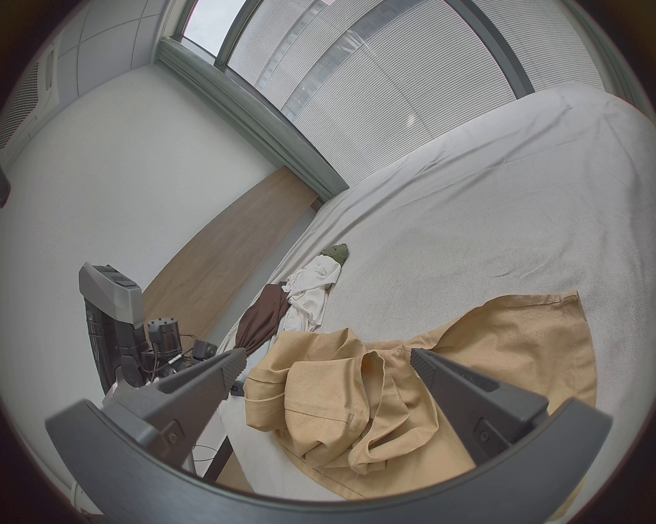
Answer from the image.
Prompt: Which has the larger distance to the camera, point (301,116) or point (205,218)? Format: JSON
Response: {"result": "point (301,116)"}

Prompt: distance from camera to point (383,196) (cm)? Roughly is fine. Format: JSON
Response: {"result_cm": 65}

Prompt: Which is at less depth: point (217,215) or point (274,174)? Format: JSON
Response: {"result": "point (217,215)"}

Prompt: Depth reading at point (445,279) (cm)? Roughly is fine. Format: JSON
Response: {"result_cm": 24}

Prompt: How far back from the lens is point (350,163) (cm)? Roughly is fine. Format: JSON
Response: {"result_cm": 124}

